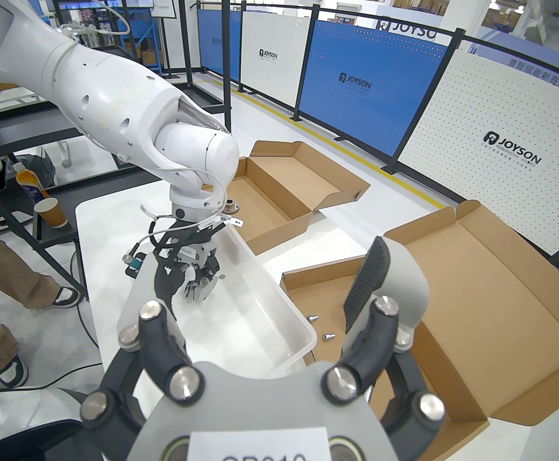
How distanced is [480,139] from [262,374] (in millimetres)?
2087

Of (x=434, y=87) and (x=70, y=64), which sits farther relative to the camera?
(x=434, y=87)

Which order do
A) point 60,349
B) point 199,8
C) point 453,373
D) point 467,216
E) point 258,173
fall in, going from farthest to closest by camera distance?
point 199,8 → point 60,349 → point 258,173 → point 467,216 → point 453,373

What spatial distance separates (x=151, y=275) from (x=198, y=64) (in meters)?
4.902

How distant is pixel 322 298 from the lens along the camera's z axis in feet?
1.395

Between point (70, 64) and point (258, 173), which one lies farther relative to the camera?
point (258, 173)

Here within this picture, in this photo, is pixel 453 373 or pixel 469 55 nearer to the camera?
pixel 453 373

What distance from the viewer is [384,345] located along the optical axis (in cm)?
6.6

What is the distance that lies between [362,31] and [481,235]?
2178 mm

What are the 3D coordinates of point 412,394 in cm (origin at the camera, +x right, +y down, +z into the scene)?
(4.5, 5.2, 6.3)

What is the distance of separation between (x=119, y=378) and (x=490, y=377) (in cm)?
48.5

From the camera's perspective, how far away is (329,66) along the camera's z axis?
2021 mm

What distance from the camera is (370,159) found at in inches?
83.84

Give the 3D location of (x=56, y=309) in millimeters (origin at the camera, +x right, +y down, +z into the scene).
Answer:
(-951, 350, 888)

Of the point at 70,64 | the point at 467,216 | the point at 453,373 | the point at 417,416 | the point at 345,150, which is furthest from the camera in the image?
the point at 345,150

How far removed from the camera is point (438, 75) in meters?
1.430

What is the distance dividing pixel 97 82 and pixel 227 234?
1.006 feet

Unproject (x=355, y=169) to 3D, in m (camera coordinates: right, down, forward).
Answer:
(0.805, -0.576, 1.963)

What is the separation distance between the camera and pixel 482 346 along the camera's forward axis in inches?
12.51

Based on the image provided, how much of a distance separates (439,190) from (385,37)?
1.365 m

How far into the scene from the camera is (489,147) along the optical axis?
1372 mm

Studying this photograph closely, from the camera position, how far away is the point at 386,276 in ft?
0.264

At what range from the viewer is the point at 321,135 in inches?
92.13
